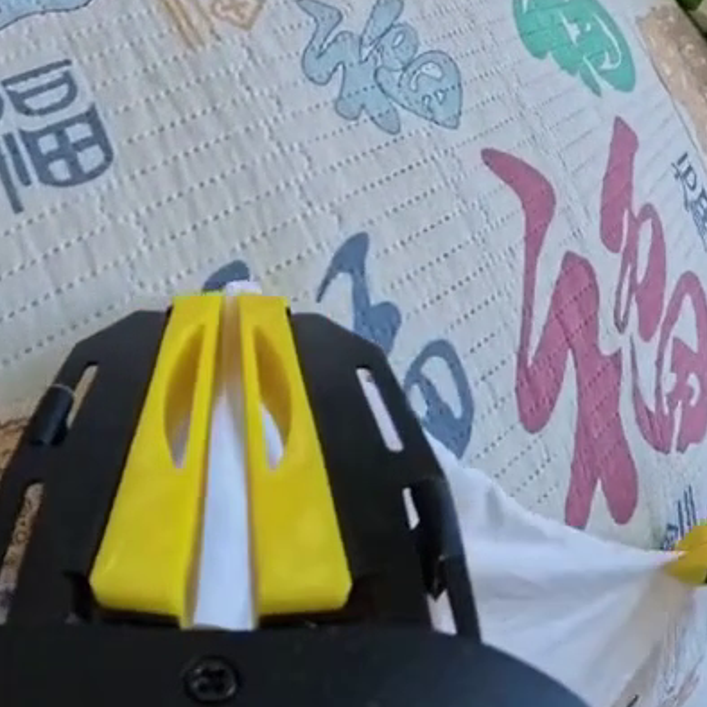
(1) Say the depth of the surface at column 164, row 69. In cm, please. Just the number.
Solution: 15.1
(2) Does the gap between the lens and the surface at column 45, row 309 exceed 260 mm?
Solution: No.
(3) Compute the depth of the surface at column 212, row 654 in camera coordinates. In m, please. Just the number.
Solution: 0.051
